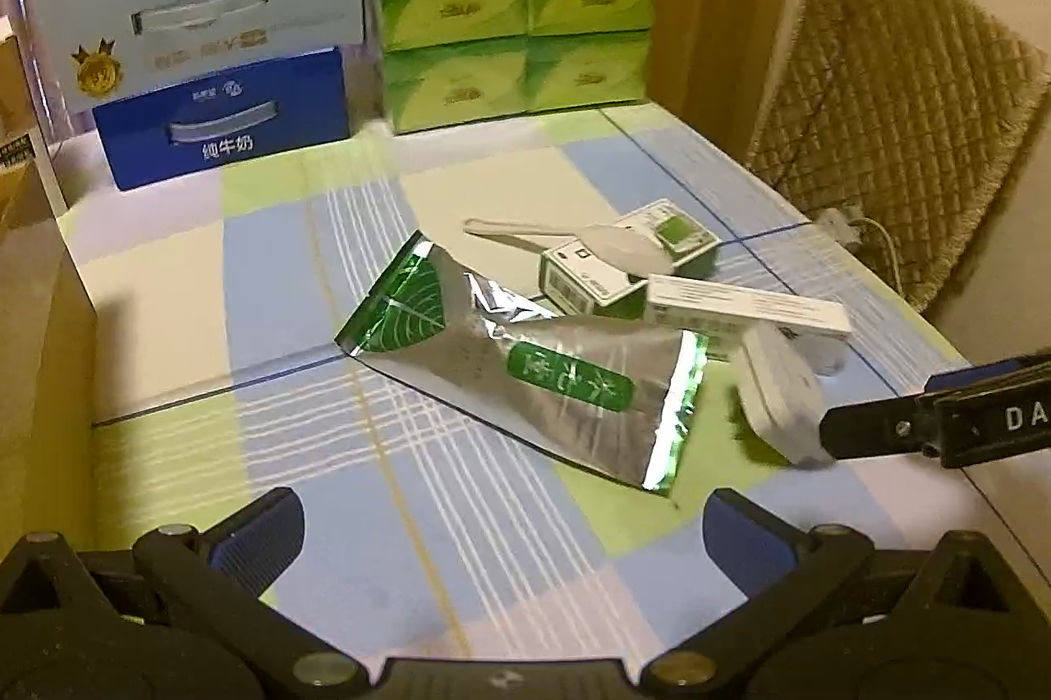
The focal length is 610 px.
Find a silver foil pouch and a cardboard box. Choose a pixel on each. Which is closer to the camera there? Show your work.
Silver foil pouch: at (598, 393), depth ≈ 28.8 cm
Cardboard box: at (183, 7), depth ≈ 38.0 cm
Depths: 28.8 < 38.0
Answer: silver foil pouch
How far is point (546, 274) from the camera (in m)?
0.372
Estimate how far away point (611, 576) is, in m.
0.254
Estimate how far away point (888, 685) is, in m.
0.047
